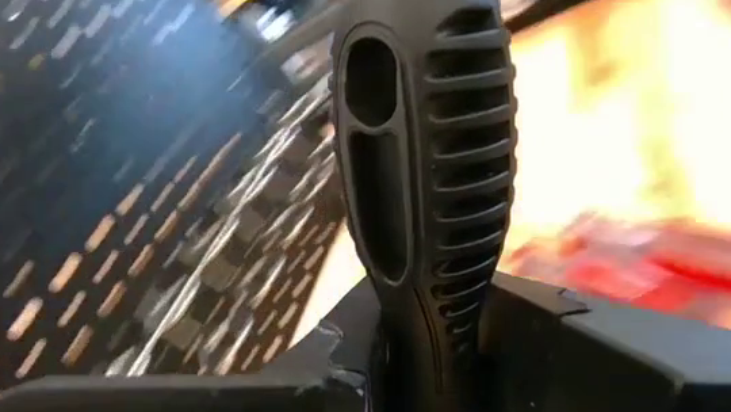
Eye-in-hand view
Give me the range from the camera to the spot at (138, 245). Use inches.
That's 9.8 inches.
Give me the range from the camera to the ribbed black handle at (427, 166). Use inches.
That's 2.5 inches.
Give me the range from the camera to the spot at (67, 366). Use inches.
That's 8.4 inches.
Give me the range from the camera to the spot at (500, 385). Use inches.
That's 3.0 inches.
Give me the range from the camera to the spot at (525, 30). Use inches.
That's 18.8 inches.
